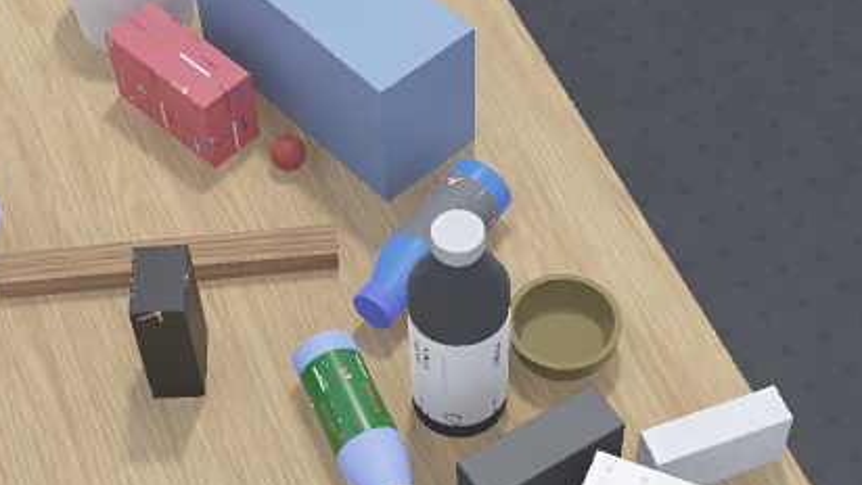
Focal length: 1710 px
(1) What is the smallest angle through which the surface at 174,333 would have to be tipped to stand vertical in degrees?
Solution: 0°
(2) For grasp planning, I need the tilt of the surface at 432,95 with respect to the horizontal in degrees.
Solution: 90°
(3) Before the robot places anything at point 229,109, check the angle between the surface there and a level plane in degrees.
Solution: 90°
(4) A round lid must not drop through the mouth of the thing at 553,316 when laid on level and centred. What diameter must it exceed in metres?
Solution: 0.07 meters
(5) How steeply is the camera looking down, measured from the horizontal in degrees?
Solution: 53°
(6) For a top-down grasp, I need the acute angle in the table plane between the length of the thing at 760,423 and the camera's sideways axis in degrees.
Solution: 21°
